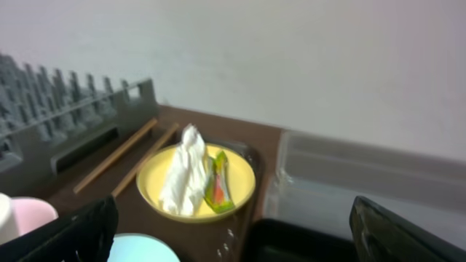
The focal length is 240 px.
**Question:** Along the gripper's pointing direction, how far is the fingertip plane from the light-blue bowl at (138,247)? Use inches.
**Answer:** 3.7 inches

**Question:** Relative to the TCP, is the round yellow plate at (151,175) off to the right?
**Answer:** Nope

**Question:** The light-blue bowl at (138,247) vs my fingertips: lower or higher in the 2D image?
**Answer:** Lower

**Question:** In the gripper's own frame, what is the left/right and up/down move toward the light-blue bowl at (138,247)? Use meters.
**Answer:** Left: 0.094 meters and down: 0.137 meters

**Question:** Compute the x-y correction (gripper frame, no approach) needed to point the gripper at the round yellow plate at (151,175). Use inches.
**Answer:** Left: 5.3 inches and down: 6.3 inches

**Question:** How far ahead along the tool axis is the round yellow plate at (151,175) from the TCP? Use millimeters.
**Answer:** 250 millimeters

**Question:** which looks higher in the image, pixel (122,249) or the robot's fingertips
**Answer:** The robot's fingertips

